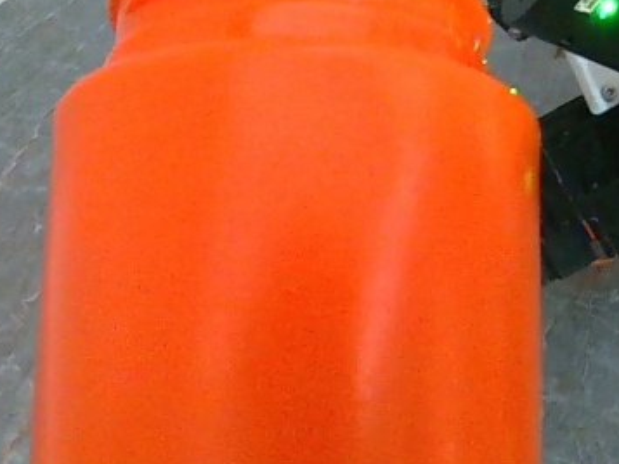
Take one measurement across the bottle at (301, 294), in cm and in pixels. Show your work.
Physical size ≈ 4.8 cm
Edge pixels: (44, 293), (540, 296)
Apparent size = sqrt((540 - 44)^2 + (296 - 293)^2) = 496 px
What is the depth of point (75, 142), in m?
0.064
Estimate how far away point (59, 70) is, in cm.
43.9
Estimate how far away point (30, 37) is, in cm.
45.7
